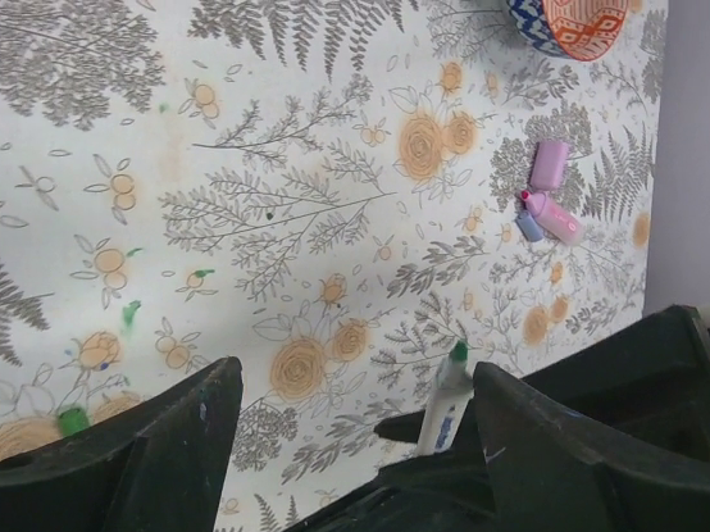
The sideways direction that takes the gripper away from the pale pink pen at <542, 208> is left.
If the robot picked up the small green pen cap at <72, 419>, it would carry it to the pale pink pen at <542, 208> by moving it to the right in the frame.
The way the small green pen cap at <72, 419> must go, vertically in the frame, to land at the pale pink pen at <542, 208> is up.
the depth move for the pale pink pen at <542, 208> to reach the small green pen cap at <72, 419>, relative to the camera, is closer
